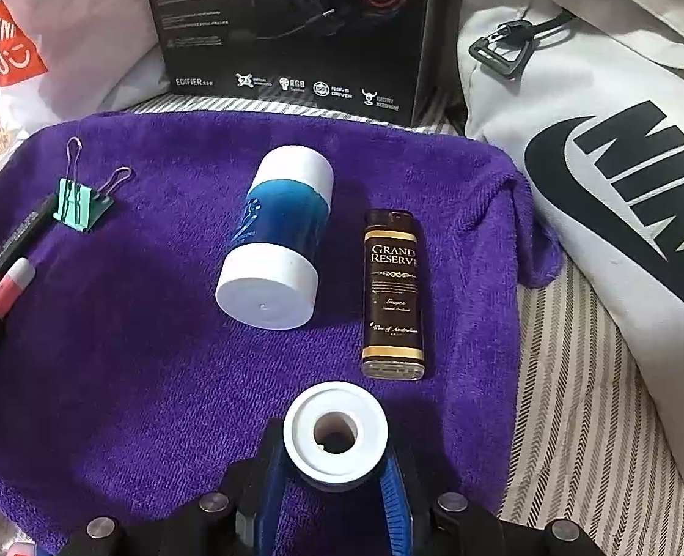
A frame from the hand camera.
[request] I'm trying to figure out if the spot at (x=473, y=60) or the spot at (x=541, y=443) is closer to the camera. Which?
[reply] the spot at (x=541, y=443)
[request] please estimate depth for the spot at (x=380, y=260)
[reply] 15.4 centimeters
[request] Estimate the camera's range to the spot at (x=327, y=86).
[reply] 24.0 centimeters
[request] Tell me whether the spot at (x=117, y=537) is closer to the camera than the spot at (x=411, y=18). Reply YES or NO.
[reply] YES
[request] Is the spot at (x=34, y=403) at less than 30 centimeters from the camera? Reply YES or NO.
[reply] YES
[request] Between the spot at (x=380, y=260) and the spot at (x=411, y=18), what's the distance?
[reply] 15.1 centimeters
